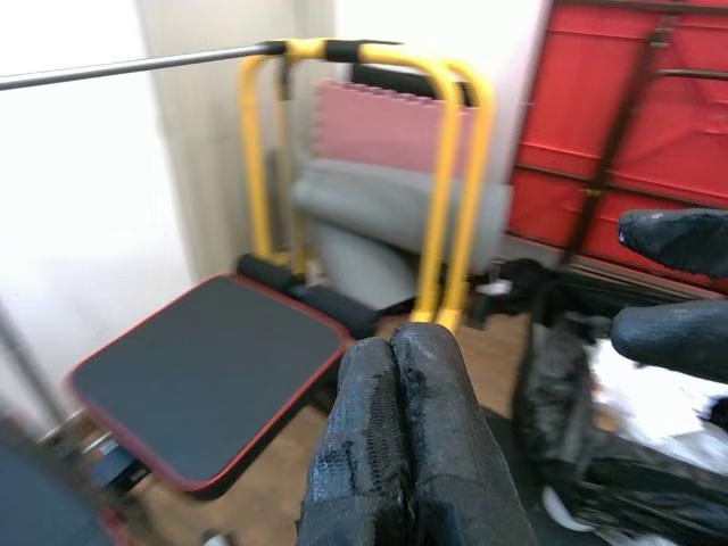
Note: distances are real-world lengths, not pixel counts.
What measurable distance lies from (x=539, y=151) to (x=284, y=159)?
0.64 meters

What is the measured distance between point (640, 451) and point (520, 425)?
0.21 m

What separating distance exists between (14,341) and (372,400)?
2.747 feet

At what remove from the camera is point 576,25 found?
100.6 centimetres

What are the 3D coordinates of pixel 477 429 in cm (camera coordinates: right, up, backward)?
(1.6, -2.4, -6.9)

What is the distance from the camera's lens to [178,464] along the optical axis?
19.12 inches

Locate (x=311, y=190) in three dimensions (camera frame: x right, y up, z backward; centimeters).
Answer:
(-14.7, 19.7, -115.5)

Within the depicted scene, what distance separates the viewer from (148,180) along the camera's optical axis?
937 mm

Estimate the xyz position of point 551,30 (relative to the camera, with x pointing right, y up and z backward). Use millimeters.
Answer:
(407, 537, -1033)

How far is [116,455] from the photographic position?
1.728 ft

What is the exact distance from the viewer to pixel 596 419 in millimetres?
863

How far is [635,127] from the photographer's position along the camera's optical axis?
3.422 feet

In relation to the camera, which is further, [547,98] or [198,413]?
[547,98]

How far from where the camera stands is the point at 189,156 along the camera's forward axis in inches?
42.90

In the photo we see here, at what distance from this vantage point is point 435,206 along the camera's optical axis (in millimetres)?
1062

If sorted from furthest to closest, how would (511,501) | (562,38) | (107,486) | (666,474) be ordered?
1. (562,38)
2. (666,474)
3. (107,486)
4. (511,501)

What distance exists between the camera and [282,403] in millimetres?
551

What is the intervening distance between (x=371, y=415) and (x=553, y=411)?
895mm

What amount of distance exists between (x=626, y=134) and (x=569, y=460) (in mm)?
725

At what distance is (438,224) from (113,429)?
0.77 m

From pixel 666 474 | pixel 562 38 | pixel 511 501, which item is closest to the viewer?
pixel 511 501

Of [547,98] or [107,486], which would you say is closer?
[107,486]
